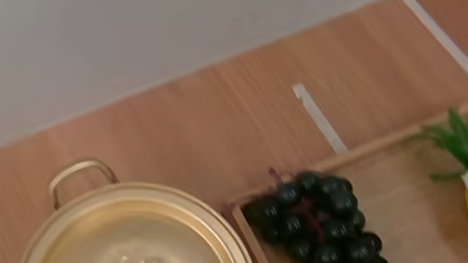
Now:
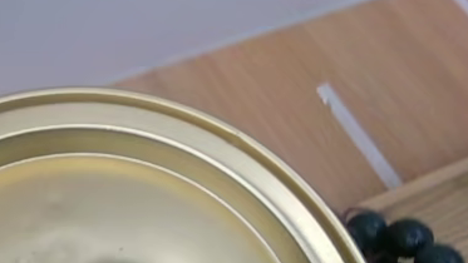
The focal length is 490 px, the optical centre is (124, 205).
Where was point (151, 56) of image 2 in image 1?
[171, 72]
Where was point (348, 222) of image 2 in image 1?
[295, 179]
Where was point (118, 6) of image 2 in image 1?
[144, 45]
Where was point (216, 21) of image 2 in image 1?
[216, 45]
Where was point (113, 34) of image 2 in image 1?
[143, 61]
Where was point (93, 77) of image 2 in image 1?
[132, 88]
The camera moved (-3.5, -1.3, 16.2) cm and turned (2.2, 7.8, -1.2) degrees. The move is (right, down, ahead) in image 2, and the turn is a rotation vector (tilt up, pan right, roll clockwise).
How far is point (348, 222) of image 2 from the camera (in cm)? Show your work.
In image 1: (295, 179)
Lens distortion: small
Corrected for the turn = (295, 179) rotated by (-2.2, -7.8, 1.2) degrees = (223, 201)
Disparity in x = 223 − 348 = -125 px
Pixels from centre = 223 − 124 = 99 px
Depth = (focal length × move right − pixels from centre × move ahead) / disparity = (490 × (-3.5) − 99 × 16.2) / (-125) = (-1715 − 1603.8) / (-125) = -3318.8 / (-125) = 26.6 cm
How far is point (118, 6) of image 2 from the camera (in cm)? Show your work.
In image 1: (144, 45)
Lens distortion: small
Corrected for the turn = (144, 45) rotated by (-2.2, -7.8, 1.2) degrees = (80, 65)
Disparity in y = 65 − 6 = 59 px
Pixels from centre = 65 − 205 = -140 px
Depth = (focal length × move down − pixels from centre × move ahead) / disparity = (490 × (-1.3) − (-140) × 16.2) / 59 = (-637 − (-2268)) / 59 = 1631 / 59 = 27.6 cm
